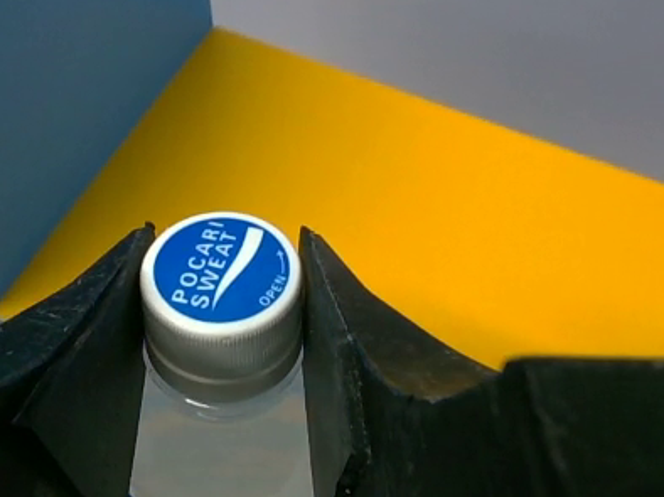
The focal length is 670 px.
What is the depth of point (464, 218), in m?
0.302
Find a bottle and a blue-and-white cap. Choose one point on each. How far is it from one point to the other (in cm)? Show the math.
Bottle: at (223, 496), depth ≈ 13.2 cm
Blue-and-white cap: at (219, 280), depth ≈ 11.9 cm
Difference in the image plane ≈ 4.6 cm
Depth difference = 13.2 − 11.9 = 1.3 cm
Straight-line distance = √(difference in the image plane² + depth difference²) = √(4.6² + 1.3²) = 4.8 cm
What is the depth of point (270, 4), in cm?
57.3
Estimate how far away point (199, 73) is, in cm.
35.8
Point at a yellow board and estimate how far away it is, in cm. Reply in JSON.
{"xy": [514, 243], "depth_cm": 29.4}
